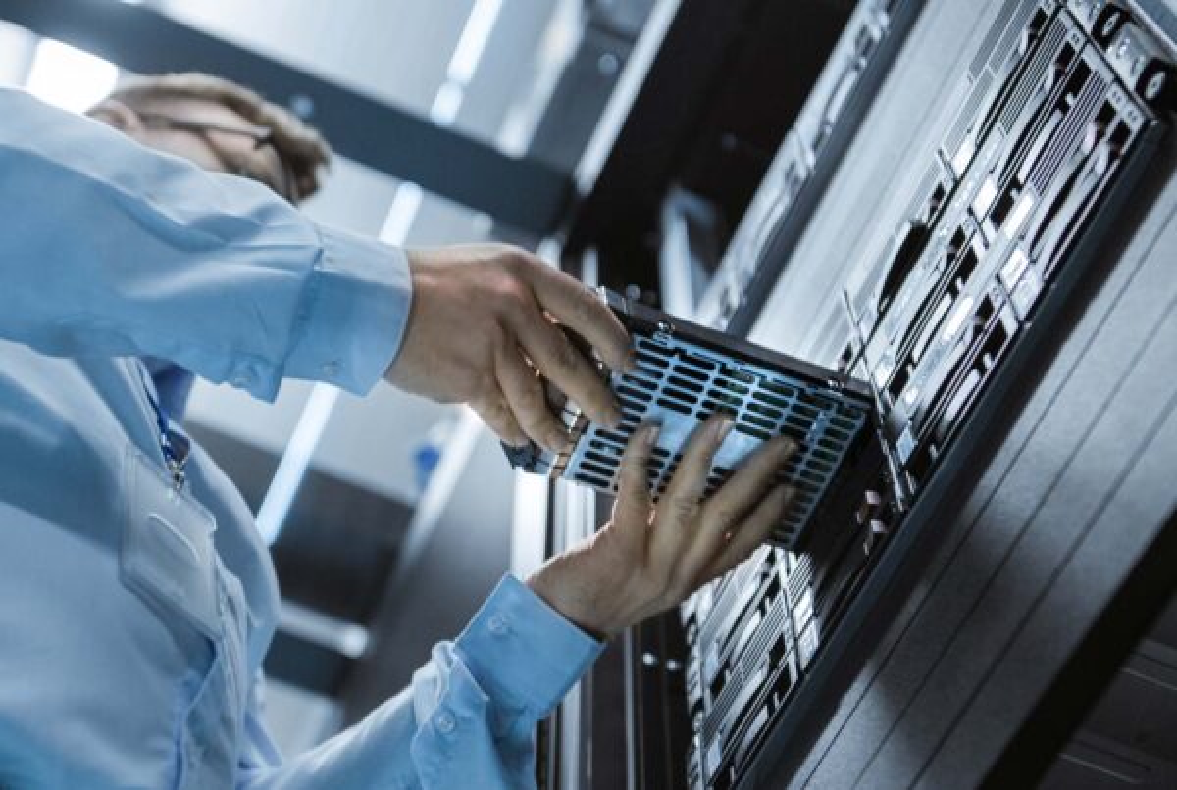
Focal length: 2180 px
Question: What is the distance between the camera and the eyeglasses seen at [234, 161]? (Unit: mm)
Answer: about 1824 millimetres

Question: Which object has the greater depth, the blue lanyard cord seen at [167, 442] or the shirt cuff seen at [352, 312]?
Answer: the blue lanyard cord

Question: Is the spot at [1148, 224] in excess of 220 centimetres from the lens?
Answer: no

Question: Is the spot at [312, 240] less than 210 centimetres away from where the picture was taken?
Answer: yes

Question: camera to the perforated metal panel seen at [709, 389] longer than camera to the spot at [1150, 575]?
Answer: yes

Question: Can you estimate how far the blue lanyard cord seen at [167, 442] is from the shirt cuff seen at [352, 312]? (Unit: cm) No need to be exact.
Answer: about 34 centimetres

